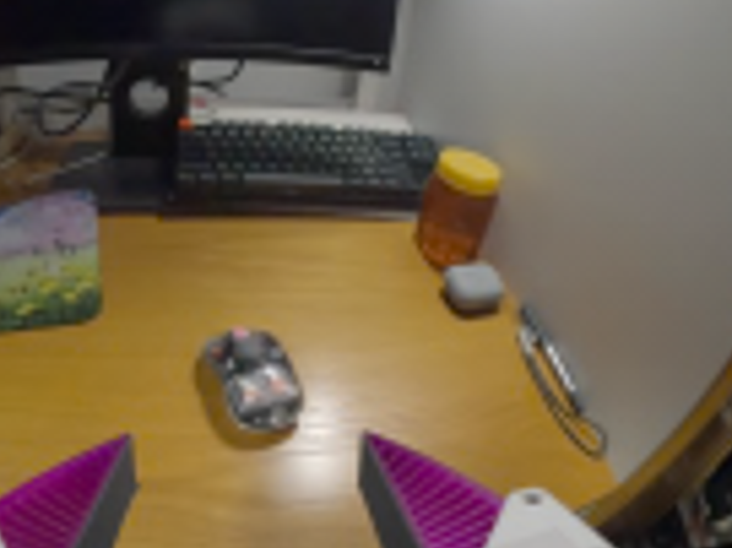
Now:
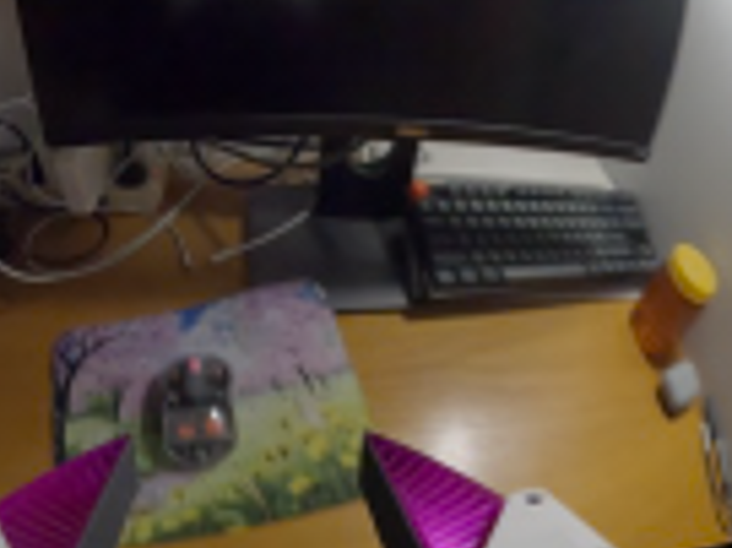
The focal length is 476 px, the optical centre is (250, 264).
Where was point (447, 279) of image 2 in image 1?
[186, 178]
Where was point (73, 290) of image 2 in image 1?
out of view
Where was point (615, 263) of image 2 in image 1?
[385, 179]
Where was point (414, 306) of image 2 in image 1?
[165, 207]
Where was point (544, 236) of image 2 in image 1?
[299, 155]
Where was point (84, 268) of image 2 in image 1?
out of view
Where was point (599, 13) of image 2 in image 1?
out of view
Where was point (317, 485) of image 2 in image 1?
[37, 310]
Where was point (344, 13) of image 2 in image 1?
out of view
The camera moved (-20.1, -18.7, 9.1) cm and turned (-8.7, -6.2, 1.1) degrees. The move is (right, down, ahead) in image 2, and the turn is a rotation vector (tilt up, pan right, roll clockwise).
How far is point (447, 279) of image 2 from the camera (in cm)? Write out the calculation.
Match in image 1: (186, 178)
Lens distortion: too large to triangulate
Depth by eye ≈ 41.3 cm
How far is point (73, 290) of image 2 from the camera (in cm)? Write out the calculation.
Match in image 1: out of view, so can't triangulate
Depth by eye ≈ 47.5 cm
